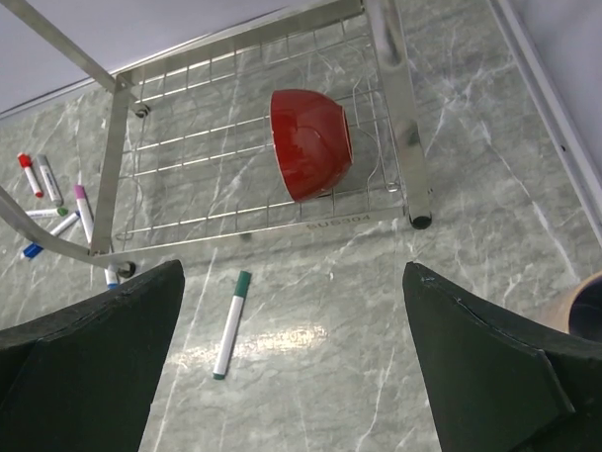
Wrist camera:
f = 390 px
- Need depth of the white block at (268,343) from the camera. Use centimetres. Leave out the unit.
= Not visible
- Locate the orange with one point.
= Not in frame
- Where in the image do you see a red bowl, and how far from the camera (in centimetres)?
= (312,141), 34.5 cm
